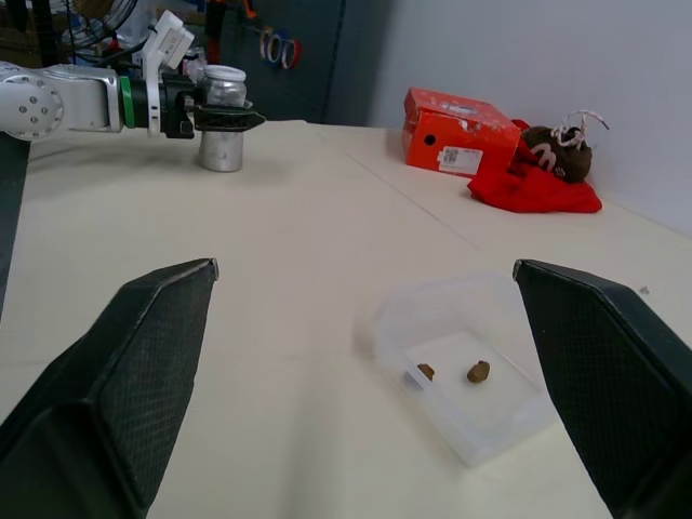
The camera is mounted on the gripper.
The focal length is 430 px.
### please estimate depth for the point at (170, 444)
I'd estimate 7.4 cm.

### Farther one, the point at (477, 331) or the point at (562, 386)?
My answer is the point at (477, 331).

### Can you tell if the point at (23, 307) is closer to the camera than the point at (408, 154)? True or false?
true

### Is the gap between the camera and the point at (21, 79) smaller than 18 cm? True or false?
false

